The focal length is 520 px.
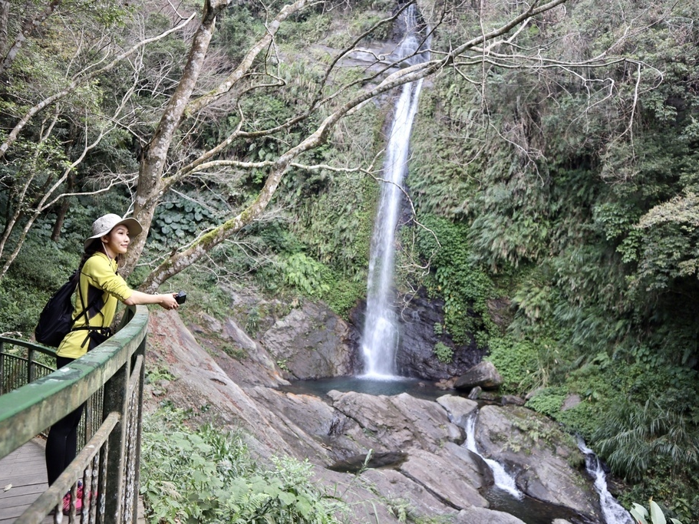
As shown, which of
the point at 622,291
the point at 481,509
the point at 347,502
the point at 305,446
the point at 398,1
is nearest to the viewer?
the point at 347,502

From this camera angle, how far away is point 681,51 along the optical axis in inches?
376

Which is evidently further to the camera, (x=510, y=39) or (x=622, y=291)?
(x=622, y=291)

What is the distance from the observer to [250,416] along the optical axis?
805 cm

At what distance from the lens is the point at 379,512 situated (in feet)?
20.2

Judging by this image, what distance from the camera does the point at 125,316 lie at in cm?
320

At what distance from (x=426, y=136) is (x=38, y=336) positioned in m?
14.6

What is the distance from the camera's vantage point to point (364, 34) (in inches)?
240

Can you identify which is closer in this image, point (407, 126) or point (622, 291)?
point (622, 291)

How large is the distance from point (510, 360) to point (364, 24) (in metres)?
10.4

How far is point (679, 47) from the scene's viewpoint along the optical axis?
374 inches

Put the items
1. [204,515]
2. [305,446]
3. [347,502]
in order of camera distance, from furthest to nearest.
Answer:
[305,446], [347,502], [204,515]

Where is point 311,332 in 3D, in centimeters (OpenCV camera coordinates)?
(-108, 203, 1490)

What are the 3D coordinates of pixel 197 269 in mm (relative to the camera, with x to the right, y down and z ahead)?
(-4338, 218, 14842)

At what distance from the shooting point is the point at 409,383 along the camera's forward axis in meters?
13.8

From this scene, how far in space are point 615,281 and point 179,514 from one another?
35.0 feet

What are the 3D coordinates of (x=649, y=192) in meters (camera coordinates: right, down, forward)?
(5.79, -1.33, 9.97)

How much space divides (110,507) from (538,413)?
424 inches

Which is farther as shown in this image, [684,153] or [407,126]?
[407,126]

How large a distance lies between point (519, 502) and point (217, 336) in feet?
26.1

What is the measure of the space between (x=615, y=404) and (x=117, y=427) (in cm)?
1064

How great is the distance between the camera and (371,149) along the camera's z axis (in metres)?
16.7

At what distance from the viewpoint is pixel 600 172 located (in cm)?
1184
